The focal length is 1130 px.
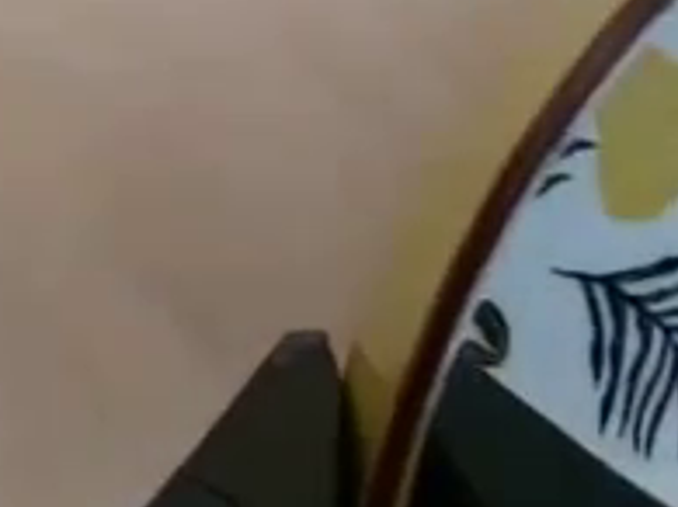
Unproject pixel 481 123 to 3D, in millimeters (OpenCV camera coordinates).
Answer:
(18, -18, 151)

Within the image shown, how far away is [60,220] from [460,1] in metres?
0.060

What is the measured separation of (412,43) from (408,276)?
0.031 meters

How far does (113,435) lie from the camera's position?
151 mm

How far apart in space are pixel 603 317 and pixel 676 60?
0.030 m

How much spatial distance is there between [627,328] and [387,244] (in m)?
0.034

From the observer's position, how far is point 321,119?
14.8cm

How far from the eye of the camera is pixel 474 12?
14.9 cm

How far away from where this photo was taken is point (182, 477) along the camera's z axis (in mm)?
74

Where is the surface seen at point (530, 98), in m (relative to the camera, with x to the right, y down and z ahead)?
(0.025, -0.021, 0.152)

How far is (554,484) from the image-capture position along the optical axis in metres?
0.075

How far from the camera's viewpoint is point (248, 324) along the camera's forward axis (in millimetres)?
151

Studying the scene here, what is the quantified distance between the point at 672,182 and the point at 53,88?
77 mm

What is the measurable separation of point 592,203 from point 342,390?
0.050 m

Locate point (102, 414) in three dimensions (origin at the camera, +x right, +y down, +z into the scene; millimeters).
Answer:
(-32, 22, 151)

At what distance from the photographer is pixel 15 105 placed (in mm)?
142

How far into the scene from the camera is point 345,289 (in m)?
0.153

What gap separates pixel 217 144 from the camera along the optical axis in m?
0.147
